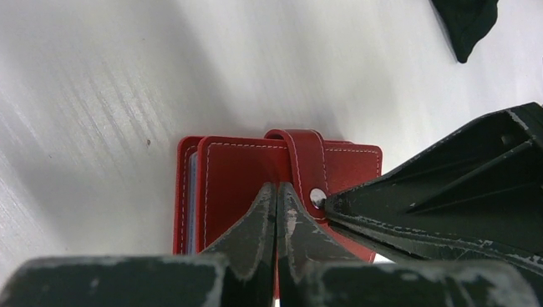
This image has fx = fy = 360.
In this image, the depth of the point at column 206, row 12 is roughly 15.1 cm.
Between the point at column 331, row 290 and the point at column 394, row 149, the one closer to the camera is the point at column 331, row 290.
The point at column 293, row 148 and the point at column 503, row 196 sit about 7.8 cm from each other.
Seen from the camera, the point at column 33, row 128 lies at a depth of 12.0 cm.
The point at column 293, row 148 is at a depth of 15.4 cm.
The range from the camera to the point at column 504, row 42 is 32.0 cm.
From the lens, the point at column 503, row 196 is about 11.5 cm away.
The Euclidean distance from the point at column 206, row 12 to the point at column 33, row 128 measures 7.9 cm.
